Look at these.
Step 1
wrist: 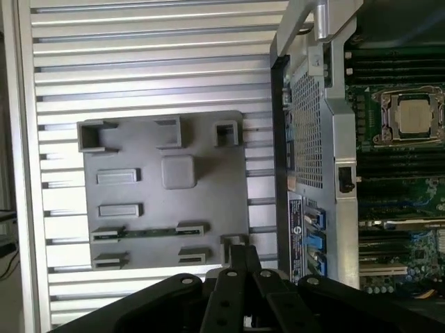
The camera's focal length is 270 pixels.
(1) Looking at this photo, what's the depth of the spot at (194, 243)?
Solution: Around 37.0 centimetres
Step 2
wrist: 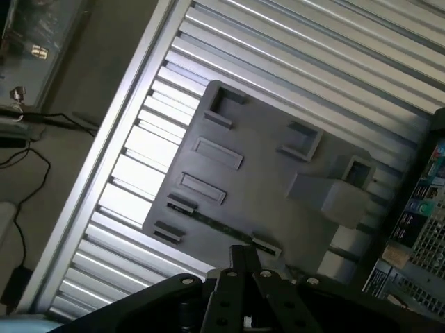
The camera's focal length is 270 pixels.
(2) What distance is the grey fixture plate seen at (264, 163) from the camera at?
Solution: Around 32.9 centimetres
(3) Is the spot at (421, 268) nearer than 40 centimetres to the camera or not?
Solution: Yes
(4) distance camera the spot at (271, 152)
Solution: Around 32.9 centimetres
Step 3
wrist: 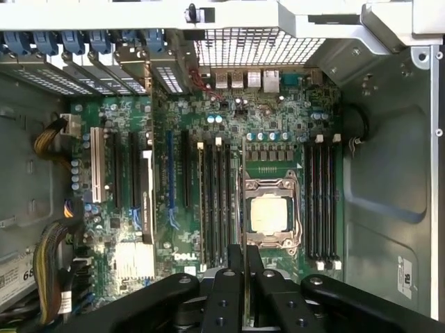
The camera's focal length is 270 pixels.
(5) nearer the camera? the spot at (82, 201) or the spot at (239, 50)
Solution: The spot at (239, 50)
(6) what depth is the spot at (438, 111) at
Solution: Around 17.7 centimetres
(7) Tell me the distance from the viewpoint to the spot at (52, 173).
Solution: Around 29.6 centimetres
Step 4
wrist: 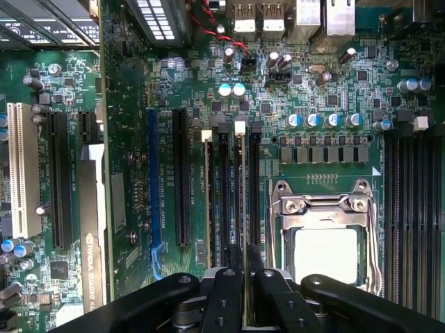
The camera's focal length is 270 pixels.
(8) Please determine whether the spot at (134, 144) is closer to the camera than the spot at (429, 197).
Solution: Yes
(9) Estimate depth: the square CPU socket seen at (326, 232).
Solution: Around 18.3 centimetres
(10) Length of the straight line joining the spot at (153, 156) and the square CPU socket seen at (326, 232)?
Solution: Around 12.7 centimetres
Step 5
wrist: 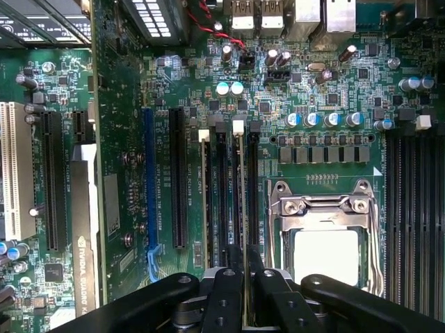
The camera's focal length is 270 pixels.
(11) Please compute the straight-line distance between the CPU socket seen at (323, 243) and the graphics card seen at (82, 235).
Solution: Around 14.2 centimetres
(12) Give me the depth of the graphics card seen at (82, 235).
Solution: Around 11.3 centimetres
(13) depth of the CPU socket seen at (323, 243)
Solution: Around 17.9 centimetres
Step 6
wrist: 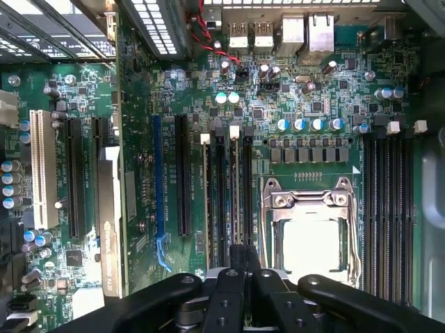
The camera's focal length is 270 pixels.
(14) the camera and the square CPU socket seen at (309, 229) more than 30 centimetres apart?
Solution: No
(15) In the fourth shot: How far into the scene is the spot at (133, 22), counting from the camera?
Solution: Around 14.7 centimetres
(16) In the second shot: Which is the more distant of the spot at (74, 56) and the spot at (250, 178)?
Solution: The spot at (74, 56)
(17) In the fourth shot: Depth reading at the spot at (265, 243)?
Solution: Around 18.7 centimetres
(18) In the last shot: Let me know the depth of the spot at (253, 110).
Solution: Around 20.9 centimetres
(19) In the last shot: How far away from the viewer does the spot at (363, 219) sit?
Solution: Around 21.4 centimetres
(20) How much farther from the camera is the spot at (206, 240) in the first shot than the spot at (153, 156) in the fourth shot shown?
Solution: 18.6 centimetres
